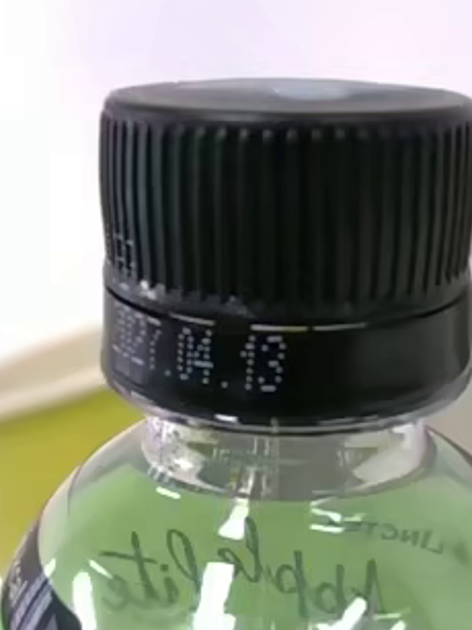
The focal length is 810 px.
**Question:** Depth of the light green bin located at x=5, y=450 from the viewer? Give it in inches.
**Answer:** 12

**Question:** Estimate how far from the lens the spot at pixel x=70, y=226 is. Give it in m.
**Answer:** 0.50

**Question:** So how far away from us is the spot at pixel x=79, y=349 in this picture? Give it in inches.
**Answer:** 17

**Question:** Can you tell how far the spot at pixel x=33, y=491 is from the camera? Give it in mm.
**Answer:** 317

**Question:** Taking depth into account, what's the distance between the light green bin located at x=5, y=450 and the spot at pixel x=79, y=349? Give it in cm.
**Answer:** 13

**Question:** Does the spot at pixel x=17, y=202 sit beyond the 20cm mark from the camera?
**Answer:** Yes

